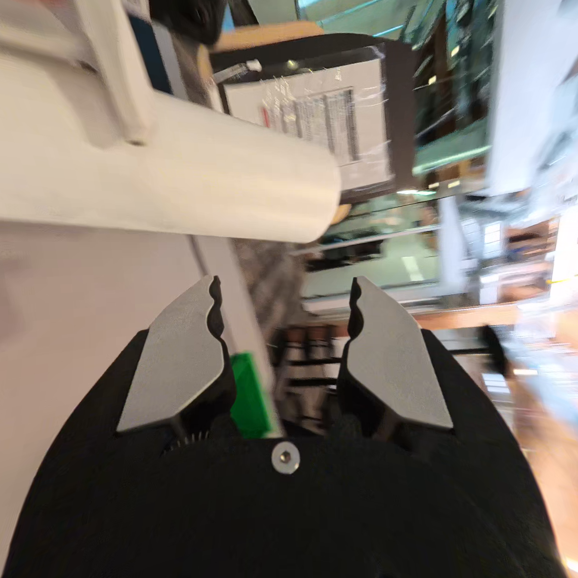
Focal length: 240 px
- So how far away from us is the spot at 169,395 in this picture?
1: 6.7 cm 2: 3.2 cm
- 1
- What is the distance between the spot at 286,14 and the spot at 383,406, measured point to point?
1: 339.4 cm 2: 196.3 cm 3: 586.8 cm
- 3
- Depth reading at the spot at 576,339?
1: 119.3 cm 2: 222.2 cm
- 2
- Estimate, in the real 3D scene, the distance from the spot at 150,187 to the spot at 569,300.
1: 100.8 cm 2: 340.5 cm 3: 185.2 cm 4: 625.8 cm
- 2
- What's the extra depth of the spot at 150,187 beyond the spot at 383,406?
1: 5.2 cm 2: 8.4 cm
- 1
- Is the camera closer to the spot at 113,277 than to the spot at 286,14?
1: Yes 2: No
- 1
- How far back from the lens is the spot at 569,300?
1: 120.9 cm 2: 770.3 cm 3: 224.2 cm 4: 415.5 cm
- 3
